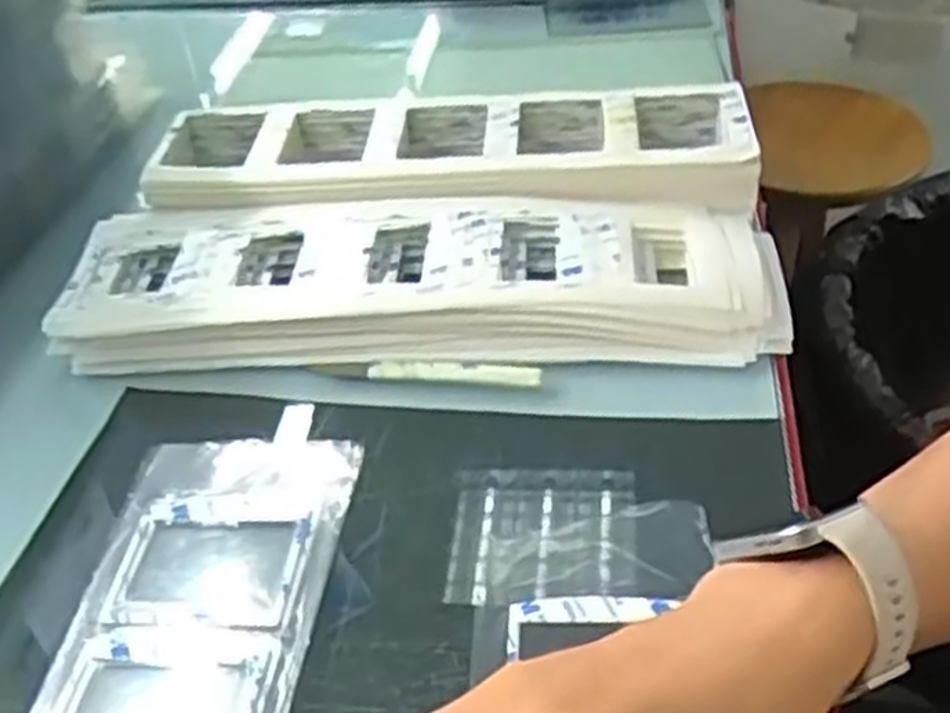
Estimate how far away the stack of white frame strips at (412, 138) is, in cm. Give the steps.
Endpoints: (154, 150), (760, 146)
Actual span ≈ 32.5 cm
Span in the image = √((760 - 154)² + (150 - 146)²) = 606 px
Focal length ≈ 1050 px
Distance from the camera = focal length · actual span / span in the image = 1050 · 32.5 / 606 = 56.3 cm
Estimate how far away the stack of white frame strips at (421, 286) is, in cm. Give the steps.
Endpoints: (62, 291), (784, 281)
Actual span ≈ 34.5 cm
Span in the image = √((784 - 62)² + (291 - 281)²) = 722 px
Distance from the camera = focal length · actual span / span in the image = 1050 · 34.5 / 722 = 50.2 cm
